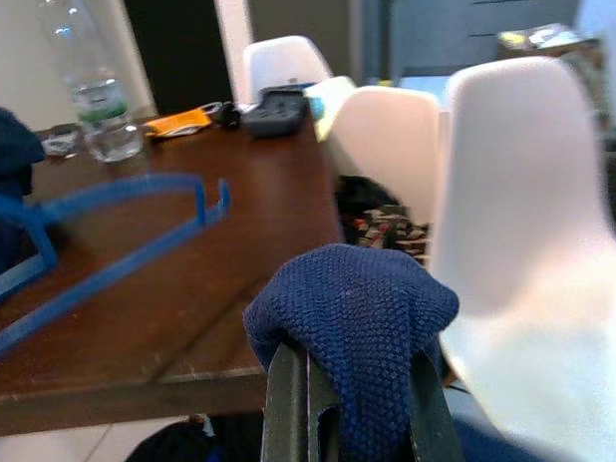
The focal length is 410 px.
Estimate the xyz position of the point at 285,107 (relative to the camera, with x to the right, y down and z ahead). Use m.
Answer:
(-0.040, -0.221, 0.717)

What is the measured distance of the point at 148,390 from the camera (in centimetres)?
26.6

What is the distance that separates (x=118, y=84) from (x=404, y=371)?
66.6 cm

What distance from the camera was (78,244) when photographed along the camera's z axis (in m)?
0.406

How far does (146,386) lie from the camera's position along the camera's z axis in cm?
26.4

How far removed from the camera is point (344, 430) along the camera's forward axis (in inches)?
2.56

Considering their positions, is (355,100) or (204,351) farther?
(355,100)

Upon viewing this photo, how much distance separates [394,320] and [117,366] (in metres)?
0.261

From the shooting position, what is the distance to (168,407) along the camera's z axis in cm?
27.2

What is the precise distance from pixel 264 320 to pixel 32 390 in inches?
10.43

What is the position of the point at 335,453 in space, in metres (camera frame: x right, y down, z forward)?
(0.004, 0.035, 0.064)

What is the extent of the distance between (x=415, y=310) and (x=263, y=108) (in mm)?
683

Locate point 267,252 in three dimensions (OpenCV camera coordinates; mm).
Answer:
(-36, 19, 358)

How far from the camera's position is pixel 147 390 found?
0.266 metres

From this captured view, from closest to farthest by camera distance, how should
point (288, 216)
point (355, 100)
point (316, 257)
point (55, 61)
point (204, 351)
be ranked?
point (316, 257), point (204, 351), point (288, 216), point (55, 61), point (355, 100)

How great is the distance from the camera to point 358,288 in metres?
0.084

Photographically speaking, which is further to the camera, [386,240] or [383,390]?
[386,240]

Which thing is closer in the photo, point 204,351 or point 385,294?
point 385,294

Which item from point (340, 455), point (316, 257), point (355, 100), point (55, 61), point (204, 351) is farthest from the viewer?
point (355, 100)

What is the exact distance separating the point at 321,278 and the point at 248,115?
0.643 meters

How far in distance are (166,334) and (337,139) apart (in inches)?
23.02

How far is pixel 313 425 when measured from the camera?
65 mm

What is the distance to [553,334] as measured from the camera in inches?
24.16
